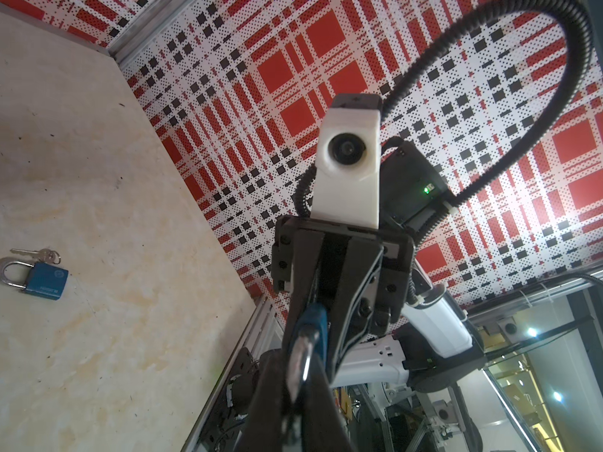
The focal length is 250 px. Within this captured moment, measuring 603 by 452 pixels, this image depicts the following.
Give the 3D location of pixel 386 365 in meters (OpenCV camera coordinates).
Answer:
(0.143, 0.221, 0.437)

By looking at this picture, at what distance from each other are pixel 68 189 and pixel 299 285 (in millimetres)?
438

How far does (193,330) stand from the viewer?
48.6cm

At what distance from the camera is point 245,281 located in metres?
0.793

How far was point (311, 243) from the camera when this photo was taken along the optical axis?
0.165m

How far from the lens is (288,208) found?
71.4cm

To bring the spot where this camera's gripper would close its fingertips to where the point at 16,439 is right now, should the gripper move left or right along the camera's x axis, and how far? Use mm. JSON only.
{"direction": "left", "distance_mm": 273}

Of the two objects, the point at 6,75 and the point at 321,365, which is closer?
the point at 321,365

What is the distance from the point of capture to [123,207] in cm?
45.6

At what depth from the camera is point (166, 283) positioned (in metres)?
0.472

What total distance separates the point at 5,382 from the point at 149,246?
25.3 centimetres

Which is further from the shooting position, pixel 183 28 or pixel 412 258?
pixel 183 28

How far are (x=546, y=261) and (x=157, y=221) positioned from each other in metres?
0.931

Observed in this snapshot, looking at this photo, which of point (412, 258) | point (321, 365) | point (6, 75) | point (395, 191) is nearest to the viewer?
point (321, 365)

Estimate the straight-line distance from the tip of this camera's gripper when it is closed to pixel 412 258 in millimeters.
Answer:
119

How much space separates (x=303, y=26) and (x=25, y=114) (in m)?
0.556

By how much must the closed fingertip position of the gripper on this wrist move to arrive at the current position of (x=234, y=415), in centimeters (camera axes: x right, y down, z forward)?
(-12.0, 27.6, 37.1)

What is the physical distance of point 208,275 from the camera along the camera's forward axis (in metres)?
0.592

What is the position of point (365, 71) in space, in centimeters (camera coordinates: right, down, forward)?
(14.8, -34.2, 60.3)

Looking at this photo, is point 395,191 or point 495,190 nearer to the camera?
point 395,191

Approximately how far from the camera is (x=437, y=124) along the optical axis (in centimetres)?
61.4

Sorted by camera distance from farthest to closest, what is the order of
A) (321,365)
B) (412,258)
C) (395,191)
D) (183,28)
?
1. (183,28)
2. (395,191)
3. (412,258)
4. (321,365)

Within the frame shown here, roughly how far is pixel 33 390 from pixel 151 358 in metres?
0.142

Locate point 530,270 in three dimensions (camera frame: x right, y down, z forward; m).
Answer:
(0.586, 0.106, 0.674)

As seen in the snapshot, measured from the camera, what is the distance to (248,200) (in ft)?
2.370

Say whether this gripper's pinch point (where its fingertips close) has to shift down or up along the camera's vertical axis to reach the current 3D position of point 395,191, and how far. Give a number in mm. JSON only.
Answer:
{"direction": "up", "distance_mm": 80}

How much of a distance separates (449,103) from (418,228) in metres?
0.497
